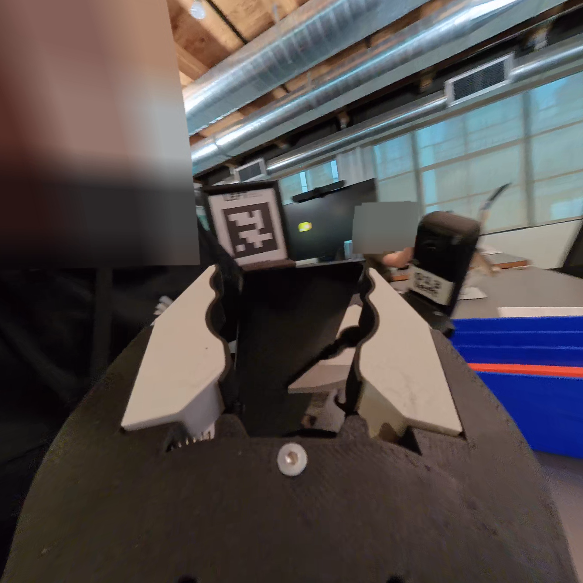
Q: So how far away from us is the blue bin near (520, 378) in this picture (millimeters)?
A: 267 mm
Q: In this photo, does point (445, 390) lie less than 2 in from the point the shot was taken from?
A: no
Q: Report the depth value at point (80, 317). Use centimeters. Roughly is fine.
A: 24 cm
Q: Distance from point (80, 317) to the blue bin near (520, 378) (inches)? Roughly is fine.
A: 18 in
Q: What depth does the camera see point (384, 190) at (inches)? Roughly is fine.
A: 190 in
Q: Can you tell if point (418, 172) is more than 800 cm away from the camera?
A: no
